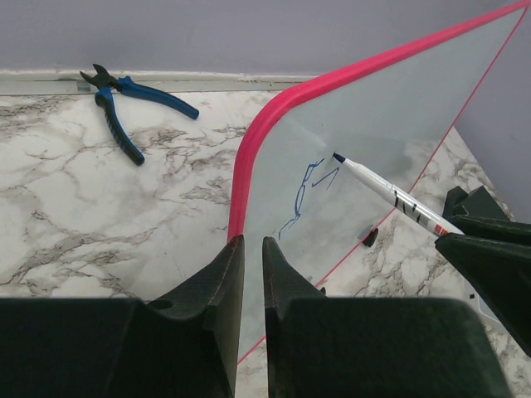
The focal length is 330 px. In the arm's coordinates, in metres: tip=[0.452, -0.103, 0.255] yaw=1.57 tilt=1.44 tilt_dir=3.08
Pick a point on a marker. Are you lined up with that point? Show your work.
Marker: pixel (402, 201)
Where the gripper would land, going straight down: (170, 331)
Offset right in the picture ≈ 0.078 m
Offset up in the picture ≈ 0.030 m
Picture right, in the arm's axes = (cos(yaw), sin(yaw)) = (cos(1.57), sin(1.57)) = (0.001, 1.000)
Picture up, in the arm's axes = (-sin(yaw), cos(yaw)) = (-1.000, 0.001)
Move = offset right · picture right + offset up · picture up = 0.078 · (0.001, 1.000) + 0.030 · (-1.000, 0.001) = (-0.030, 0.078) m
Goal = tip + move = (0.452, -0.103) + (-0.030, 0.078) = (0.422, -0.025) m
Length of the move = √((-0.030)² + 0.078²) = 0.084 m
Lined up (within 0.02 m)? 0.084 ≥ 0.02, so no
